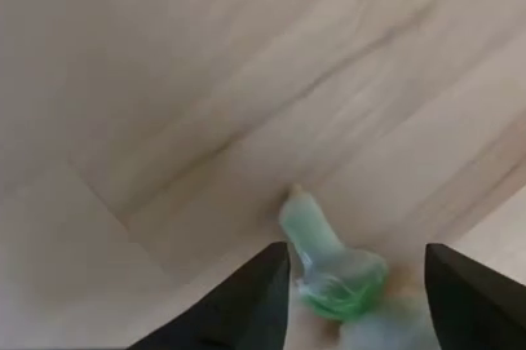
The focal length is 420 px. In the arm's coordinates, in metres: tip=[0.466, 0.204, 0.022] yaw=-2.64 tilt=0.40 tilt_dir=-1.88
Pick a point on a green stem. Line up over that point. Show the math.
Green stem: pixel (327, 262)
Where the gripper would land: (334, 245)
Gap right in the image ~ -0.003 m
Gap up in the image ~ -0.005 m
Image right, in the arm's axes = (cos(yaw), sin(yaw)) = (cos(-2.64), sin(-2.64)) = (-0.877, -0.481)
Image up, in the arm's axes = (-sin(yaw), cos(yaw)) = (0.481, -0.877)
Move = gap right * image right + gap up * image up = -0.003 * (-0.877, -0.481) + (-0.005) * (0.481, -0.877) = (0.000, 0.006) m
Goal = tip + move = (0.466, 0.204) + (0.000, 0.006) = (0.466, 0.210) m
Length of the move = sqrt(0.000**2 + 0.006**2) = 0.006 m
Lined up before the move (within 0.02 m)? 0.006 < 0.02, so yes
